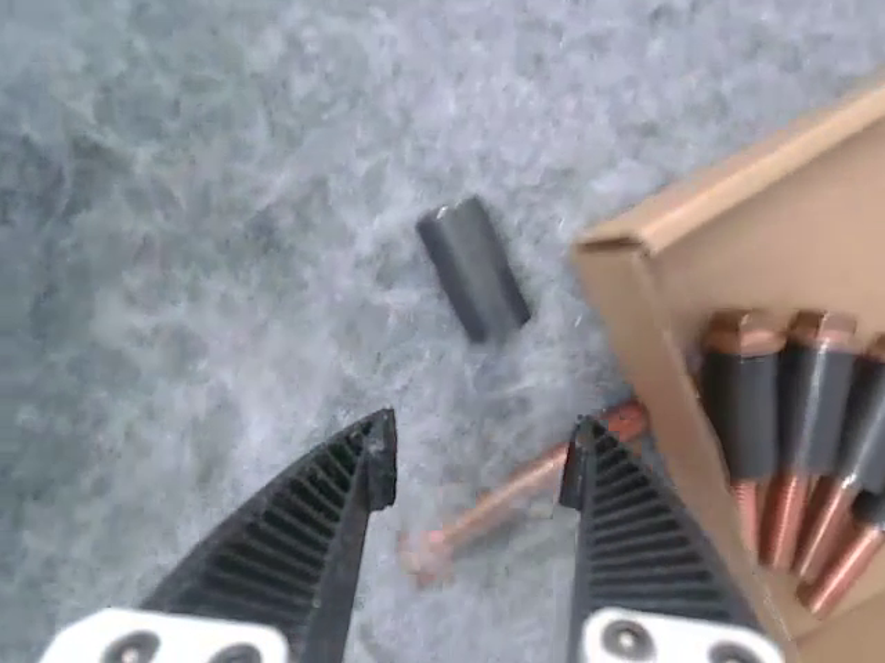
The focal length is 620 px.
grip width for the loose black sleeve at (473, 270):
2cm
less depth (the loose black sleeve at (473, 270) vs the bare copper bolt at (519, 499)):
the loose black sleeve
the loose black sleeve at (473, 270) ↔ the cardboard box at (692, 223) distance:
5cm
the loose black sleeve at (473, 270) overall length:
4cm
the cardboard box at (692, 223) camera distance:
13cm
